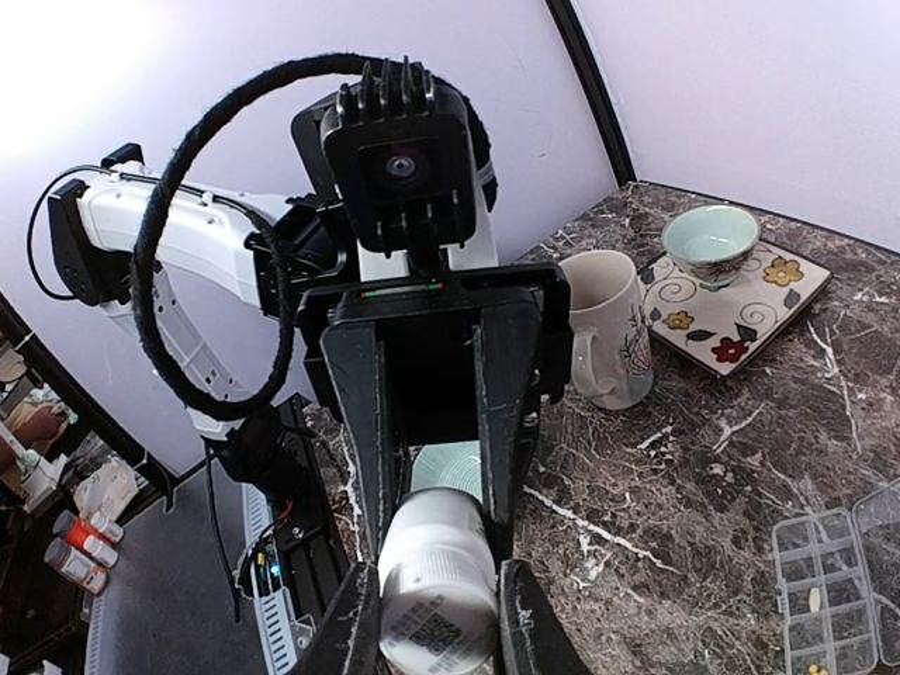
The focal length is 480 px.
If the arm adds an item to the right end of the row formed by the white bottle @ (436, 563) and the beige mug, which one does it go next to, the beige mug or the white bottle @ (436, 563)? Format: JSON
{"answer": "the beige mug"}
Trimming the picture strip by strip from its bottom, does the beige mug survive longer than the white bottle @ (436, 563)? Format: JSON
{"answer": "yes"}
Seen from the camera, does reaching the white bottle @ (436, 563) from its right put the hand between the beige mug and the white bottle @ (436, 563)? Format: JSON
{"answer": "yes"}
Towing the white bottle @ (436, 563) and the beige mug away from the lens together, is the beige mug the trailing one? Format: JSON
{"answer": "no"}
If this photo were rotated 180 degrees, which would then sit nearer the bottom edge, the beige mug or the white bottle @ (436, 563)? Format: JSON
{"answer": "the beige mug"}
